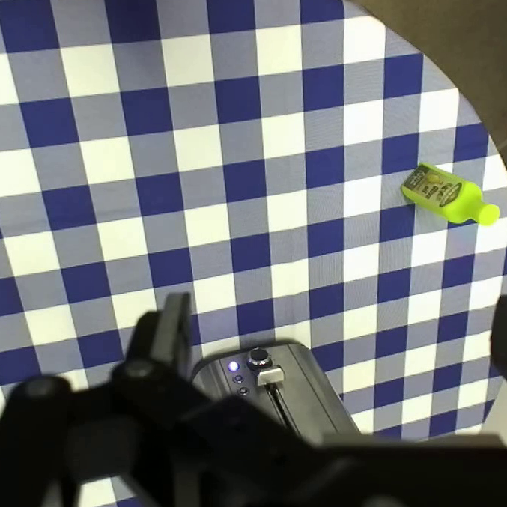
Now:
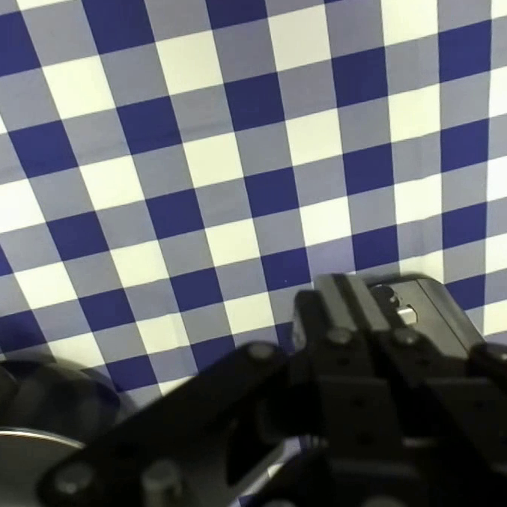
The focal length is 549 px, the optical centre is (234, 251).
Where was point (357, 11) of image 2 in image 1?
[243, 131]
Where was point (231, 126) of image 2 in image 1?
[139, 212]
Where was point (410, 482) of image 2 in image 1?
on the gripper
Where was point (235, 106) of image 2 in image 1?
[143, 196]
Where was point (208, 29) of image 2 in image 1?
[124, 135]
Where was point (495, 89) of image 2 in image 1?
[348, 196]
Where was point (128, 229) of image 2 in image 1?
[42, 293]
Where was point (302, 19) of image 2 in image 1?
[200, 133]
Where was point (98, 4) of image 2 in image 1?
[34, 109]
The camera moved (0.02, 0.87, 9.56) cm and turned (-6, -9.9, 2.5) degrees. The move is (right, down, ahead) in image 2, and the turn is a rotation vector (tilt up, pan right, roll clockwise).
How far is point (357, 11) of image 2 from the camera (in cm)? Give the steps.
Match in image 1: (243, 131)
Lens distortion: small
Without the rotation = (243, 131) rotated by (6, 9.9, -2.5) degrees = (334, 64)
Shift in y = 64 - 11 = 53 px
Pixels from centre = 64 - 251 = -187 px
Depth = (focal length · move down - pixels from centre · move ahead) / shift = (549 · 0.87 - (-187) · 9.56) / 53 = (477.63 - (-1787.72)) / 53 = 2265.35 / 53 = 42.7 cm
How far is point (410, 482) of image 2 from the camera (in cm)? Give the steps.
Match in image 1: it moves with the camera, so can't triangulate
Depth ≈ 7.7 cm
